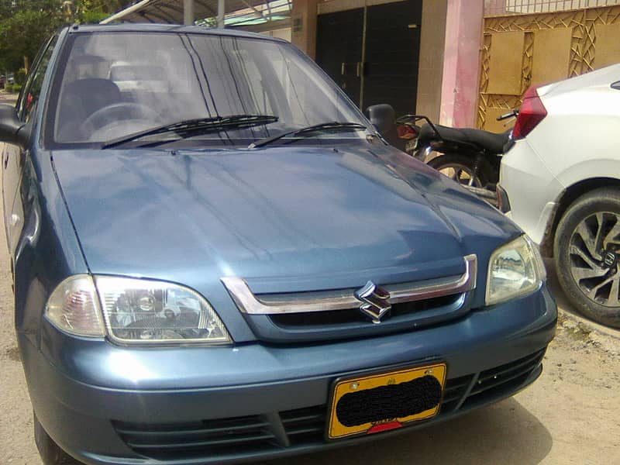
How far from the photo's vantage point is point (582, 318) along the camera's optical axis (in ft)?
12.6

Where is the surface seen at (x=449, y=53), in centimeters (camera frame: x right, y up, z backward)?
(160, 207, -783)

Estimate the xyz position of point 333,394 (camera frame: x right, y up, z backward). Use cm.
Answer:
(7, -47, -195)

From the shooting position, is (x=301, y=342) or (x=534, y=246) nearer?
(x=301, y=342)

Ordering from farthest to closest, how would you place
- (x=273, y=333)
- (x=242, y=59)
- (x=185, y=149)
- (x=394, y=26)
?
(x=394, y=26) > (x=242, y=59) > (x=185, y=149) > (x=273, y=333)

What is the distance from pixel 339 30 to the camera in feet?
40.2

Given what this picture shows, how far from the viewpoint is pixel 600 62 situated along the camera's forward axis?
21.5 feet

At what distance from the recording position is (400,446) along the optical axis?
103 inches

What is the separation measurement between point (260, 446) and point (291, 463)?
0.53 meters

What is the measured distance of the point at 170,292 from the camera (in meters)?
1.95

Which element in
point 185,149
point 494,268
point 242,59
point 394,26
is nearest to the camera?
point 494,268

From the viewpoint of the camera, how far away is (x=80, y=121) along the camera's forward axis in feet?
9.59

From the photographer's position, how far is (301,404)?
1932mm

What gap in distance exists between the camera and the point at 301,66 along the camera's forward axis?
366cm

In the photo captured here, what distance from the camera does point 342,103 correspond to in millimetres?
3549

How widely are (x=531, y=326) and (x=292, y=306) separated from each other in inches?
35.3

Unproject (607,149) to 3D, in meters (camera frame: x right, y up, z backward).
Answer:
(1.58, 0.44, -3.61)

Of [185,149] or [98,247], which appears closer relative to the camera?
[98,247]

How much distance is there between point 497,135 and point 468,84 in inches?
82.7

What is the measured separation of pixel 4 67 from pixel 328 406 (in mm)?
50610

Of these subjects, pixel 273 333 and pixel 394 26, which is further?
pixel 394 26

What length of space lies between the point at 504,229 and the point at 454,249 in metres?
0.35

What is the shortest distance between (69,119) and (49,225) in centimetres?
88
